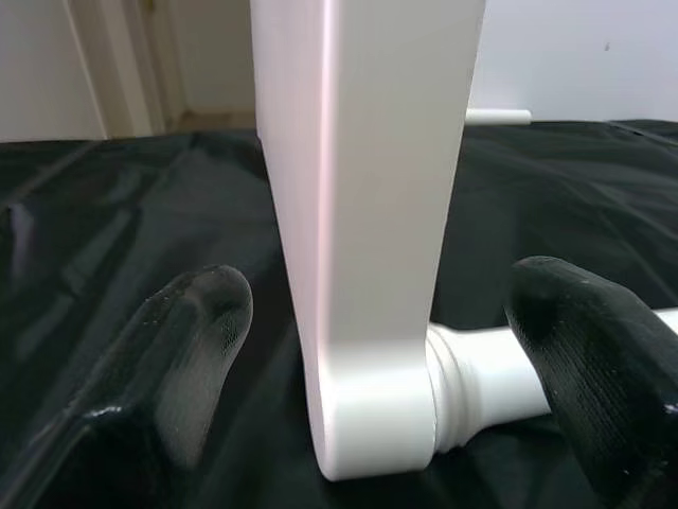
At what distance from the camera does point x=632, y=410 appear? A rough figure will do.
Answer: Depth: 61 millimetres.
How far into the scene is point x=260, y=239, counting from the camera? A rough figure will do.
Answer: Around 287 millimetres.
How far into the scene is point x=166, y=372, counting from the camera? A rough figure will do.
Answer: I'd say 62 millimetres.
Compare point x=282, y=493 with point x=41, y=372: which one is closer to the camera?
Answer: Point x=282, y=493.
